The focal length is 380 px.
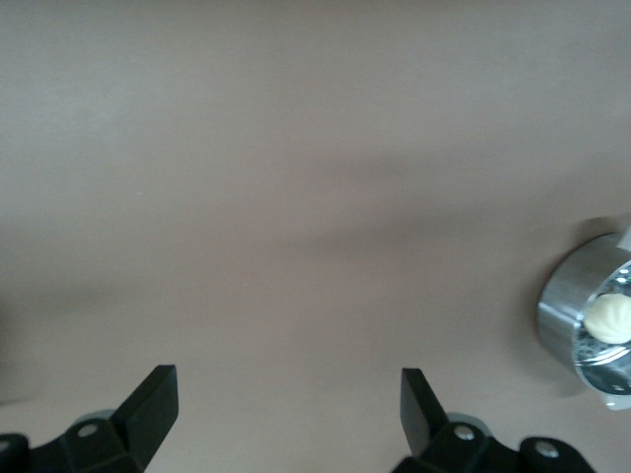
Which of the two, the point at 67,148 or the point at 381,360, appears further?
the point at 381,360

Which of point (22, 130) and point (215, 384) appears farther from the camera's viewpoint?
point (215, 384)

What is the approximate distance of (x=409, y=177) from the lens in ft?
1.654

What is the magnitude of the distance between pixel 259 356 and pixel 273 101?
13.70 inches

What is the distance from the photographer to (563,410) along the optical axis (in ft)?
2.203

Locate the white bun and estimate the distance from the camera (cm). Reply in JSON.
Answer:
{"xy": [608, 317], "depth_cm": 57.4}

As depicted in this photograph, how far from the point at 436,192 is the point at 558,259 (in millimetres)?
236

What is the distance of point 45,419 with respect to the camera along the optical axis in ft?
1.729

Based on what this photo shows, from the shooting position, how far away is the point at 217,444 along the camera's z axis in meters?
0.582

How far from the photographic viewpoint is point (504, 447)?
0.349ft

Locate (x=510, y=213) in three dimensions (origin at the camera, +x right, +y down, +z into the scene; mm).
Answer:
(274, -35, 542)

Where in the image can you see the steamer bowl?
[579, 327]

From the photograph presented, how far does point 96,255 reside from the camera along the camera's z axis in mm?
473

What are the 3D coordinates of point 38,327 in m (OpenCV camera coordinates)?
(-0.361, 0.116, 0.488)

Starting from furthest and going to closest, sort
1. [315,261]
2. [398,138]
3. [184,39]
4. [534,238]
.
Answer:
[534,238] > [315,261] > [398,138] > [184,39]

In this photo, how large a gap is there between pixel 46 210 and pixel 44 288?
0.334ft

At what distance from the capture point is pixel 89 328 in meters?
0.498

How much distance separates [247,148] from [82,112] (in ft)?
0.613

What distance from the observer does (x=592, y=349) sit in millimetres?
635
